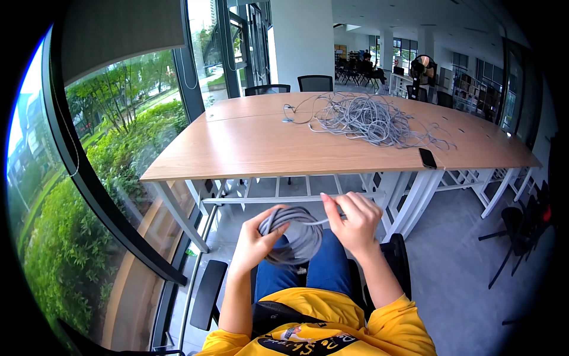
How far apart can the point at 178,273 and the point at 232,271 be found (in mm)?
1070

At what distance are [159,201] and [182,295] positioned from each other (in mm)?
805

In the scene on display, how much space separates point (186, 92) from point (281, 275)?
1.448 meters

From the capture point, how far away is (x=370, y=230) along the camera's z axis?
24.2 centimetres

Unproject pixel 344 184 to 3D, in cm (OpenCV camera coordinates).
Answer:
(67.8, 6.5, 200.7)

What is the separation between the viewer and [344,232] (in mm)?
251

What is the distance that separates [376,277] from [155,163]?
0.978 m

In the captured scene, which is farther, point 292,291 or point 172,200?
point 172,200

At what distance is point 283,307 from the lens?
14.96 inches

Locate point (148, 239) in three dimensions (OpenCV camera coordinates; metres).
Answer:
(-1.010, 0.454, 1.015)

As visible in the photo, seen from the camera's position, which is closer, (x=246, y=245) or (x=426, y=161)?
(x=246, y=245)

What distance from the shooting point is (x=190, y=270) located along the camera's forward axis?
3.416 feet

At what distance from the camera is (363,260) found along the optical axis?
26.2cm

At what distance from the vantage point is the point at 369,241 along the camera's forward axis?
25.0 centimetres

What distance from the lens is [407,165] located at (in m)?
0.628

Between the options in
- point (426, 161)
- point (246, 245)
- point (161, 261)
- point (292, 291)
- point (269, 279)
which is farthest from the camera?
point (161, 261)

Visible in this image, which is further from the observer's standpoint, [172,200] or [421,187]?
[172,200]

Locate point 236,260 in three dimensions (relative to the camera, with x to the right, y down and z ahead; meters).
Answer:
(-0.077, 0.131, 0.263)

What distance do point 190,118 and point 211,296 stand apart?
1.401 metres

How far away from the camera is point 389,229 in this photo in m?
1.048

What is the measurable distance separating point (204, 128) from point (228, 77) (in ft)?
5.274

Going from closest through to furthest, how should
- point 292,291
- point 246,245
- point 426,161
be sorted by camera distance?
point 246,245, point 292,291, point 426,161

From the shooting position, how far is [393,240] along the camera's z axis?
0.543 metres
